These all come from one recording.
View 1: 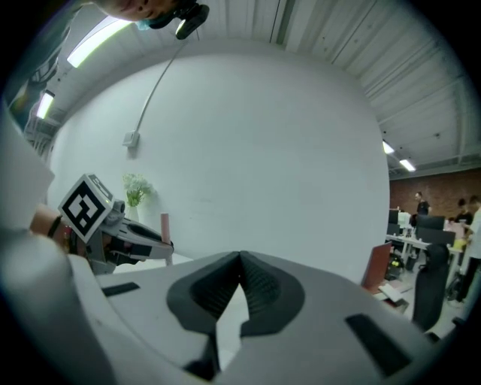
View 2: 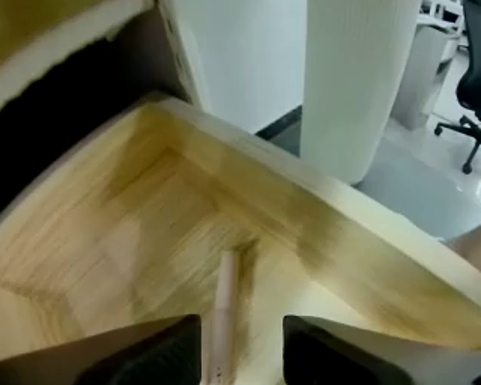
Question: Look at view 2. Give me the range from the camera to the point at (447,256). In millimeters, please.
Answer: about 72 millimeters

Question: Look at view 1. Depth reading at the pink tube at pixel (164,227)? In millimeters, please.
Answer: about 179 millimeters

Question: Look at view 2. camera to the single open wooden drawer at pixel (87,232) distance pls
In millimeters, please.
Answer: about 176 millimeters

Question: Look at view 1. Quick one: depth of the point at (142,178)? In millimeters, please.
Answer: about 409 millimeters

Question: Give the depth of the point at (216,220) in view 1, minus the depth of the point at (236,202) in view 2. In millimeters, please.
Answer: 322 millimeters

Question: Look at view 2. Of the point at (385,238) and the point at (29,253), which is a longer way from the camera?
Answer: the point at (29,253)

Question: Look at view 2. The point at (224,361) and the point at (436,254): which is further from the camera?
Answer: the point at (224,361)

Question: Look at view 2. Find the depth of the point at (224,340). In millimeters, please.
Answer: about 142 millimeters

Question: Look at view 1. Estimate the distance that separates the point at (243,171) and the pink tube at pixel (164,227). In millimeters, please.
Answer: about 396 millimeters

